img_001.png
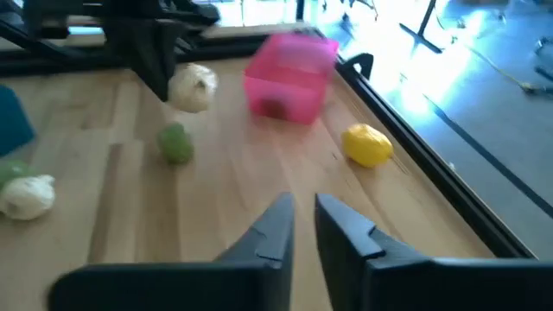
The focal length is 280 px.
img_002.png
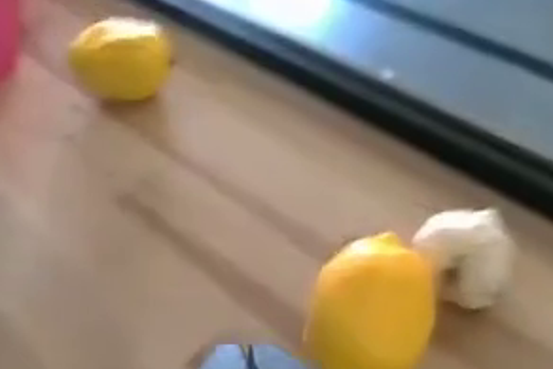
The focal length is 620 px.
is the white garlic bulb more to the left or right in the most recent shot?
right
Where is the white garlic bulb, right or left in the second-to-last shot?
left
